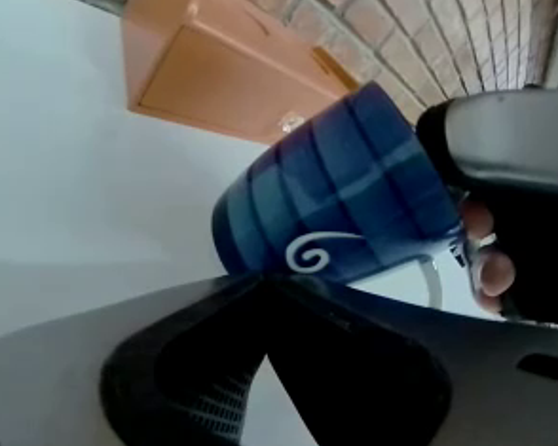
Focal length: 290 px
1. The surface at <450, 40> or the surface at <414, 120>: which one is nearer the camera?
a) the surface at <414, 120> b) the surface at <450, 40>
b
2. Figure out the depth difference between the surface at <230, 179> and the closer surface at <107, 221>
a) 7 cm b) 3 cm c) 11 cm d) 5 cm
a
3. Between the surface at <230, 179> and the surface at <107, 221>, how far is it?
a) 6 cm b) 14 cm c) 9 cm d) 4 cm
c
4. Which has the larger distance to the camera, the surface at <519, 130> or the surface at <90, 12>?
a) the surface at <519, 130> b) the surface at <90, 12>
b
5. distance camera the surface at <298, 59>
a) 49 cm b) 24 cm
b
